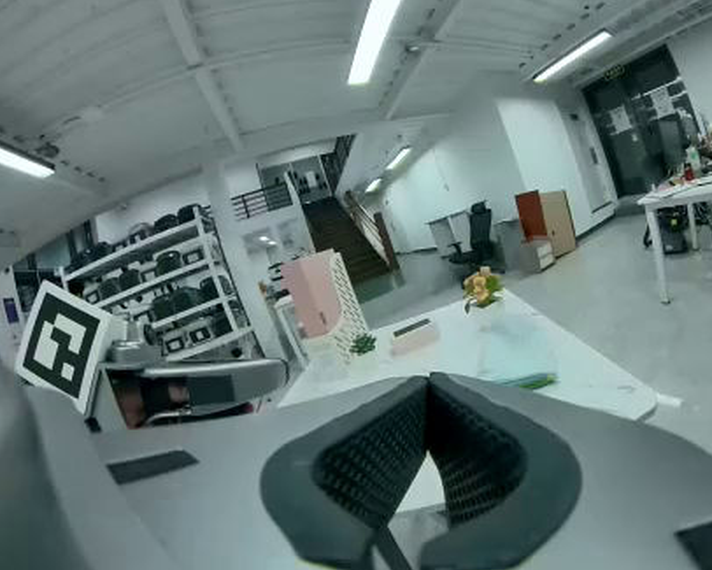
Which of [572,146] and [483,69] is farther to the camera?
[572,146]

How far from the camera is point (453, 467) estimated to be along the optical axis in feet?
0.29

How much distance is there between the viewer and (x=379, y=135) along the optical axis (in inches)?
163.27

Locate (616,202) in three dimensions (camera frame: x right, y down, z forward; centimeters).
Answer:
(456.8, -135.6, 306.9)

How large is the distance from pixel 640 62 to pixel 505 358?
5.38 meters

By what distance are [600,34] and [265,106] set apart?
387.5cm

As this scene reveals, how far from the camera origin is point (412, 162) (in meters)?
4.60

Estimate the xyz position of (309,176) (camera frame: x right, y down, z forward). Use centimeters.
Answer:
(-89.6, -191.2, 460.7)

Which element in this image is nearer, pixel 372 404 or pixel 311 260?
pixel 372 404

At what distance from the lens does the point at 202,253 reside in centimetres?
290.0

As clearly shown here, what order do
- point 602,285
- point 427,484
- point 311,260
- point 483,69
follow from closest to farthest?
1. point 427,484
2. point 311,260
3. point 602,285
4. point 483,69

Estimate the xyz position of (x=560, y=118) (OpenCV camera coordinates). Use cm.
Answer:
(316.6, -266.4, 284.9)

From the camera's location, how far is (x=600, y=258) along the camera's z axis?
2.15 metres

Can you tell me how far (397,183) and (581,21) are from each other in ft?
12.84

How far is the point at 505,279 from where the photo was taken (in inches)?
116.77

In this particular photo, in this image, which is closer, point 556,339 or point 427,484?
point 427,484

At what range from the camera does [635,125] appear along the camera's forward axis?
2.21 m

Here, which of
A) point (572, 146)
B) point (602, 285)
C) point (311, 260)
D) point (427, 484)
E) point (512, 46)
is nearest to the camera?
point (427, 484)

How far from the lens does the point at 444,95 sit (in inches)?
125.59

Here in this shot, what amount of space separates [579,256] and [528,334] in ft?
10.47

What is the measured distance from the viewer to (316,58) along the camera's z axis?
2036mm

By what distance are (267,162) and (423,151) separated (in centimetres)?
282.0

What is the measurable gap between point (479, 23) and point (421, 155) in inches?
109.91
